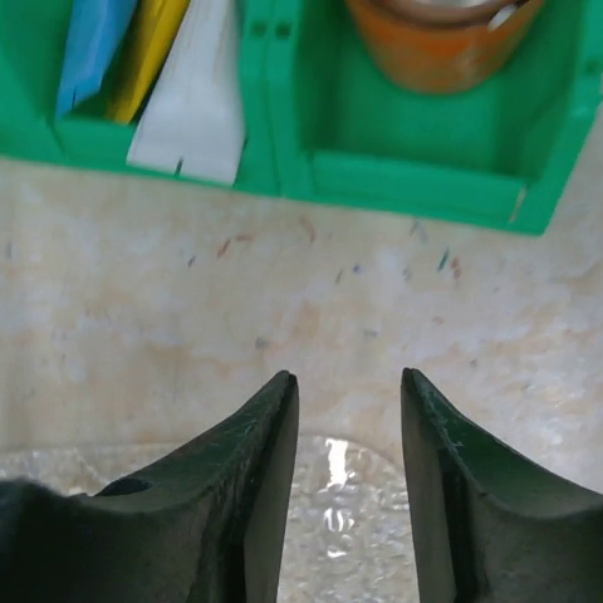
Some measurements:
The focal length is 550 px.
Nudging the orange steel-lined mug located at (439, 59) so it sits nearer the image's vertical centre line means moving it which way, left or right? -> left
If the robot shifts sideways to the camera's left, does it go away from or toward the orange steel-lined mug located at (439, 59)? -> away from
